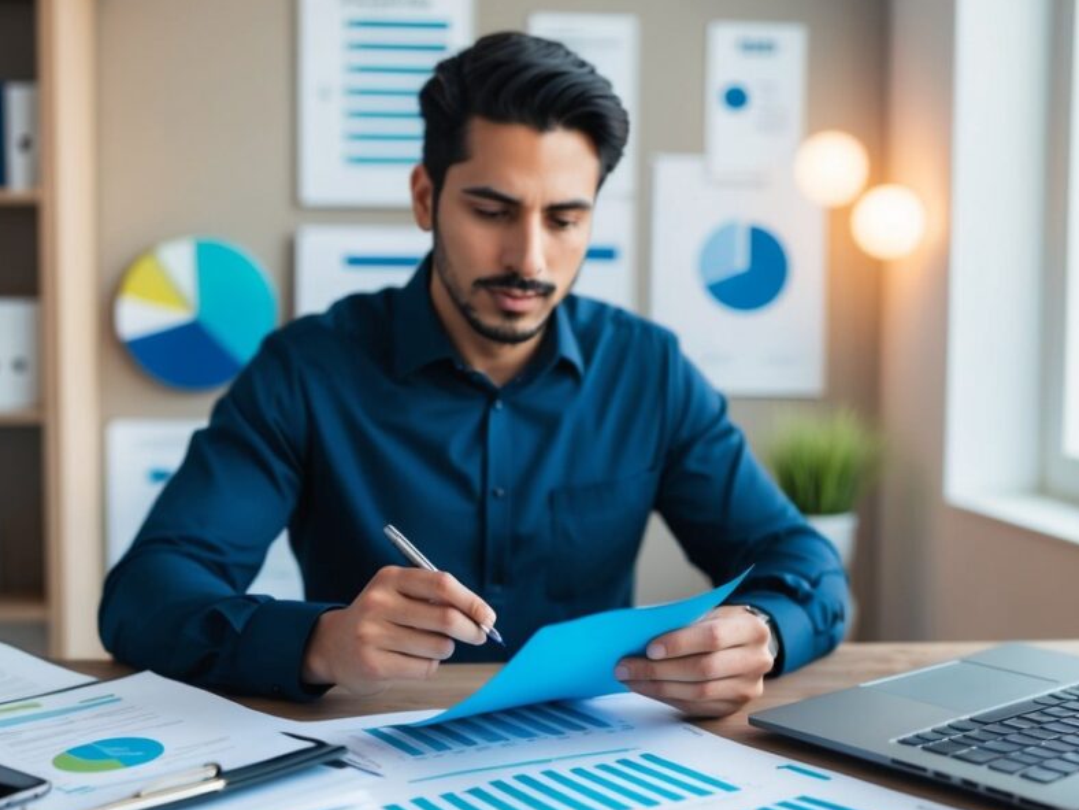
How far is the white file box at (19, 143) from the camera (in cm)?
300.2
